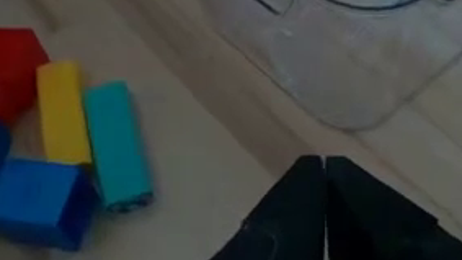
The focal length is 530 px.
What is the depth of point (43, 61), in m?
0.32
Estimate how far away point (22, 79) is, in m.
0.30
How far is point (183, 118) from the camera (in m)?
0.30
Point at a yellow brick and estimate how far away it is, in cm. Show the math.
Pixel: (66, 139)
Opposite edges: (41, 116), (81, 111)
Size in pixels = √((81 − 41)² + (116 − 111)²) = 40 px
True size ≈ 2.2 cm
Depth = focal length × true size / size in pixels = 530 × 2.2 / 40 = 29.1 cm
